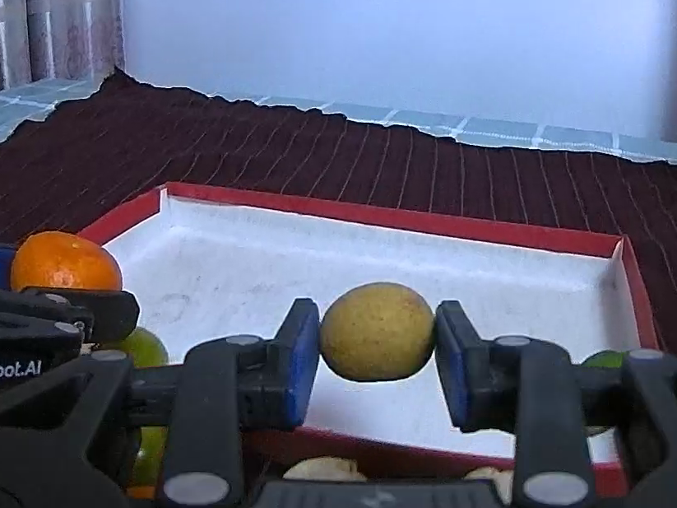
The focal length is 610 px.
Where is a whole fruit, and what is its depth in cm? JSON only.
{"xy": [377, 333], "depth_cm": 13.2}
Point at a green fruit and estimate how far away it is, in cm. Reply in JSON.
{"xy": [148, 345], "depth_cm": 25.2}
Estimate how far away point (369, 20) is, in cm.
102.7
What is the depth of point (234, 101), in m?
0.778
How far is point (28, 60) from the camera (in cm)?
108.4
